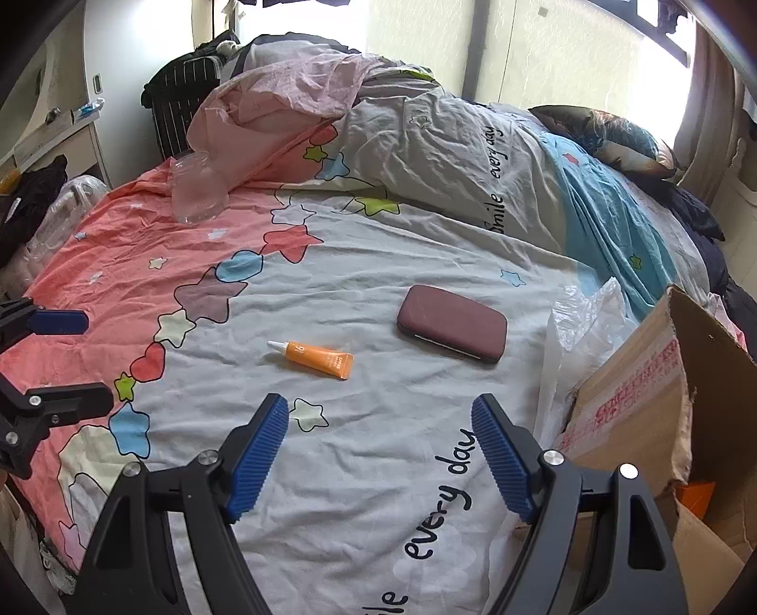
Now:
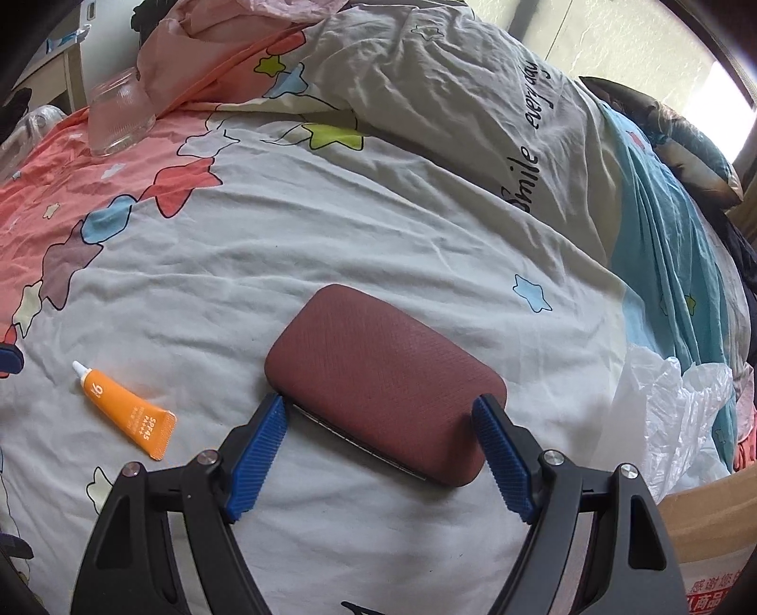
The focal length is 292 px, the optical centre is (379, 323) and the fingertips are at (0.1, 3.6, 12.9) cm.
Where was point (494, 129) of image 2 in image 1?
[473, 187]
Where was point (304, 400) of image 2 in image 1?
[421, 331]
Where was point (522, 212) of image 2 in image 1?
[499, 234]
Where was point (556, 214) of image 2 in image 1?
[520, 229]
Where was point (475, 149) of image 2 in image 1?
[464, 202]
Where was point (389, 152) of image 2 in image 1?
[415, 213]
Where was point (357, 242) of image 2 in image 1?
[417, 266]
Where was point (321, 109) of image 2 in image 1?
[363, 186]
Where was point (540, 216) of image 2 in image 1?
[510, 234]
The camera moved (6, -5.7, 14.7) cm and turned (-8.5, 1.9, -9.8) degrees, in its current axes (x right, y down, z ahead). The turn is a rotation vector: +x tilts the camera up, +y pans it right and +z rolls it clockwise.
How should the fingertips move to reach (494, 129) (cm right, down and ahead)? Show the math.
Same point in image 1: (473, 187)
Lens distortion: too large to triangulate
Depth by eye ≈ 18.8 cm
Right of the camera ≈ 9.5 cm
Down from the camera ≈ -16.0 cm
Offset = (right, down, depth) - fingertips = (9.5, -16.0, 18.8) - (0.1, 3.6, 12.9) = (9.4, -19.6, 5.9) cm
Between the fingers? no
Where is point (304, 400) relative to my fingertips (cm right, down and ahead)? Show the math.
Same point in image 1: (421, 331)
Lens distortion: small
Without the rotation = (421, 331) rotated by (8.5, -1.9, 9.8) degrees = (413, 294)
Parallax in x = 413 - 304 = 109 px
Pixels from centre = 413 - 379 = 34 px
Depth = (focal length × move right - pixels from centre × move ahead) / parallax = (292 × 6 - 34 × 14.7) / 109 = (1752 - 499.8) / 109 = 1252.2 / 109 = 11.5 cm
Right of the camera ≈ -3.1 cm
Down from the camera ≈ 3.2 cm
Offset = (right, down, depth) - fingertips = (-3.1, 3.2, 11.5) - (0.1, 3.6, 12.9) = (-3.2, -0.4, -1.4) cm
Between the fingers? maybe
